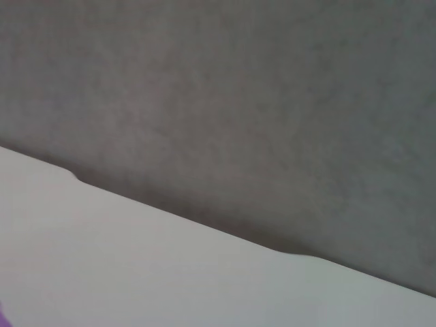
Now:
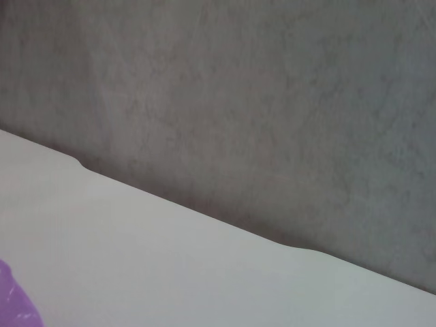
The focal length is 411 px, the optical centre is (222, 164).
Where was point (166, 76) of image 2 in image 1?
[158, 85]
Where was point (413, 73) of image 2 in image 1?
[407, 77]
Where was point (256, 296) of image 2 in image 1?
[256, 308]
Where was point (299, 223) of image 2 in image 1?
[297, 230]
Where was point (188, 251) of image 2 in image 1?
[186, 263]
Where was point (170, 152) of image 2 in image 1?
[165, 161]
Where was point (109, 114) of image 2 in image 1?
[102, 124]
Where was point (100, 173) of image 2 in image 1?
[94, 183]
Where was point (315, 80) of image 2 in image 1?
[309, 86]
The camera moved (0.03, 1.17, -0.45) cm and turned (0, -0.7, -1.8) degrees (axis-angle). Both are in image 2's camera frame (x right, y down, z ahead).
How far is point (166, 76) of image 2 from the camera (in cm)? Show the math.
Same point in image 1: (158, 85)
Lens distortion: small
Without the rotation = (158, 85) rotated by (0, 0.7, 1.8) degrees = (166, 83)
Parallax in y = 83 - 76 = 7 px, too small to triangulate
Estimated depth ~ 66.0 cm
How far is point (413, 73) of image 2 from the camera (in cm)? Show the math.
Same point in image 1: (407, 77)
Lens distortion: small
Without the rotation = (407, 77) rotated by (0, 0.7, 1.8) degrees = (416, 82)
Parallax in y = 82 - 73 = 9 px, too small to triangulate
Estimated depth ~ 48.7 cm
